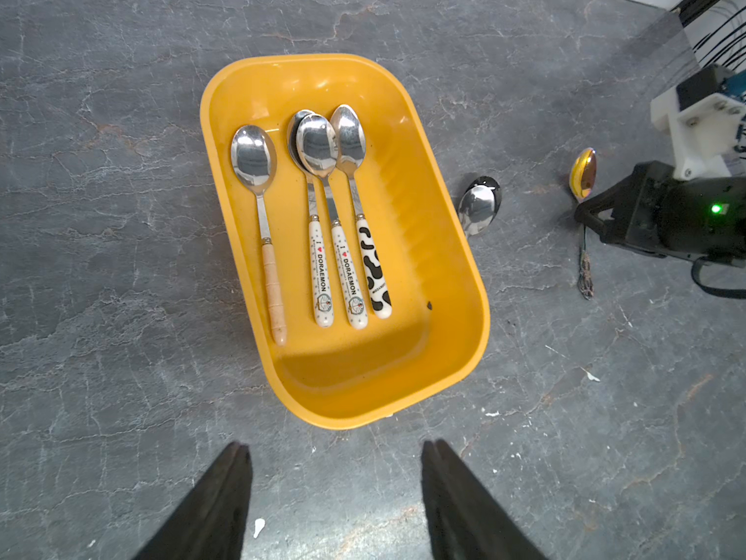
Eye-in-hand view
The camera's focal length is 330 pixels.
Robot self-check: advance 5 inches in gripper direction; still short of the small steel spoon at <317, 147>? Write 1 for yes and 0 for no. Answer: 1
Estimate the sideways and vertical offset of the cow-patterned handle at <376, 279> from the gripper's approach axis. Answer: Move 1.3 inches right and 1.8 inches down.
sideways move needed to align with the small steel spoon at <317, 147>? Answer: Looks like 0.6 inches left.
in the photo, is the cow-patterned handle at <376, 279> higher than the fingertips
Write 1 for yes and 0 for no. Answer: 1.
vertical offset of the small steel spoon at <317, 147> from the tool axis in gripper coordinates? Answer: It's 1.8 inches up.
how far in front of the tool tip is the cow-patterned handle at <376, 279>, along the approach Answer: Approx. 7.1 inches.
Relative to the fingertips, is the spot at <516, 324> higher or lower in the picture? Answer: In the picture, the spot at <516, 324> appears higher than the fingertips.
